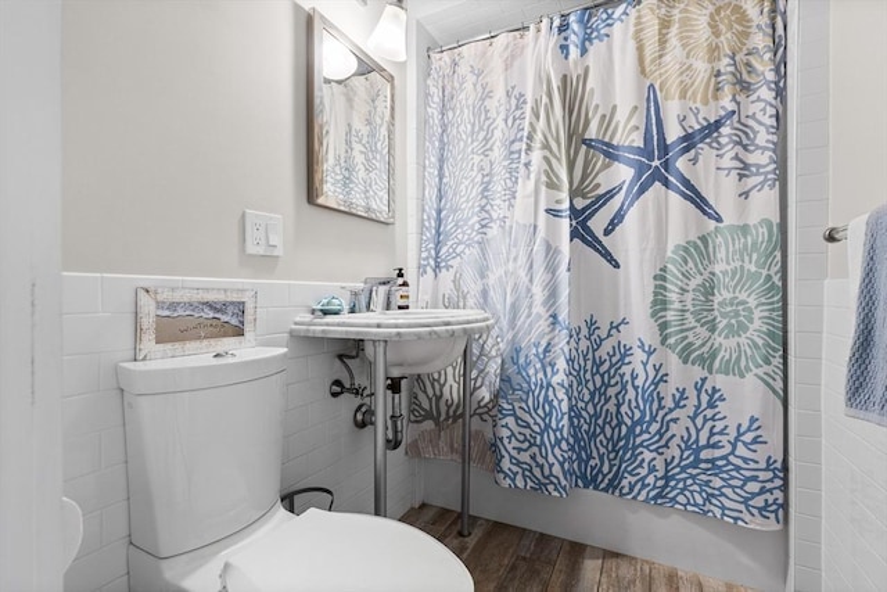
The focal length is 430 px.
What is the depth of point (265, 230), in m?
1.190
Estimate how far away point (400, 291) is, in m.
1.650
